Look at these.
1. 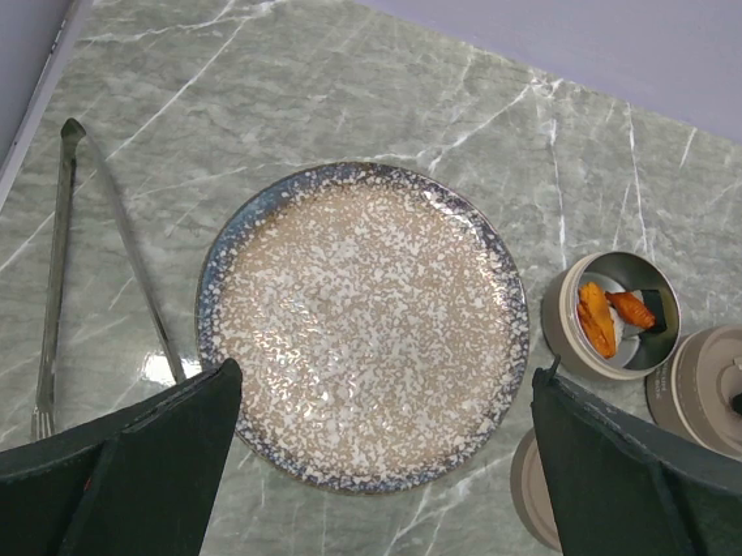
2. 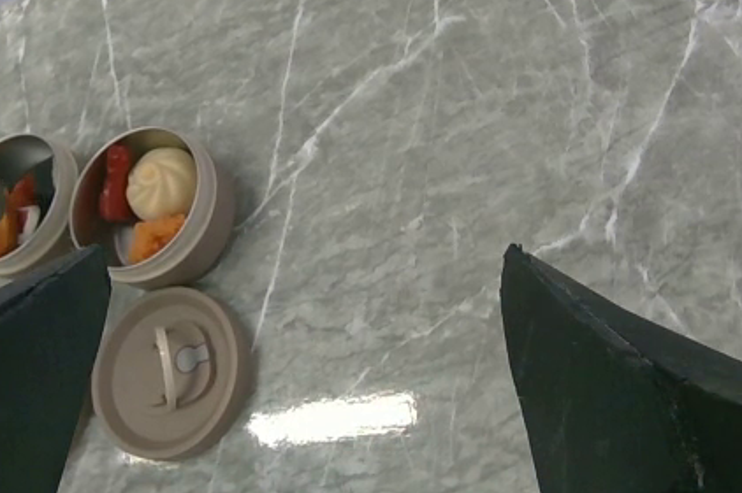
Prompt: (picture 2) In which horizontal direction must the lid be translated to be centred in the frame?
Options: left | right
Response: right

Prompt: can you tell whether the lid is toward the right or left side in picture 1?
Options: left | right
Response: right

